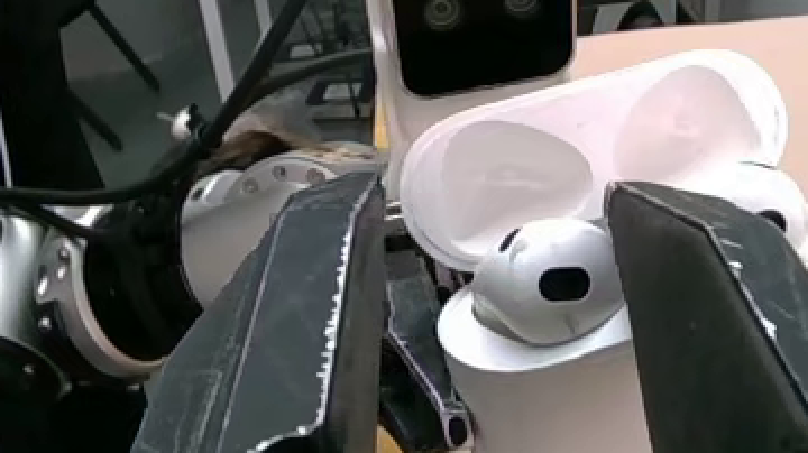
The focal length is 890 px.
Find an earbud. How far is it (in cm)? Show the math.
Pixel: (546, 290)
Edge pixels: (540, 220), (552, 343)
Size in pixels = sqrt((552 - 540)^2 + (343 - 220)^2) = 124 px
Actual size ≈ 1.5 cm
Distance from the camera = focal length * actual size / size in pixels = 890 * 1.5 / 124 = 10.8 cm
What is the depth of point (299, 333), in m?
0.064
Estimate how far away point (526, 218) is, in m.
0.120
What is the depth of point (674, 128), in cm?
12.2
